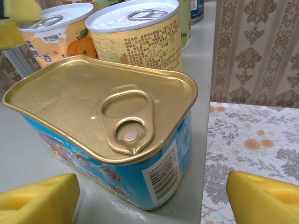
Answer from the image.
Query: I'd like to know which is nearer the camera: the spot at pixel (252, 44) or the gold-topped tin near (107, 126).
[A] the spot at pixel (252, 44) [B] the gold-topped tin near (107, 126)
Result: B
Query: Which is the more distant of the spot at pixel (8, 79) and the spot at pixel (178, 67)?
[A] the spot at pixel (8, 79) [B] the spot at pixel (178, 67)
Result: A
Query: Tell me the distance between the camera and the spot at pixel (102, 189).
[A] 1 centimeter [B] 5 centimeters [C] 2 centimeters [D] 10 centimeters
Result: D
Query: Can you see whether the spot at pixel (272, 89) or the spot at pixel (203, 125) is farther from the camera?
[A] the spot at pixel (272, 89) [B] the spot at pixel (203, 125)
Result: A
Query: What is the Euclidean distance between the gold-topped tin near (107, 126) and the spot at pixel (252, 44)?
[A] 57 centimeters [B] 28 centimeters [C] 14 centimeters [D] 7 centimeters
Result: A
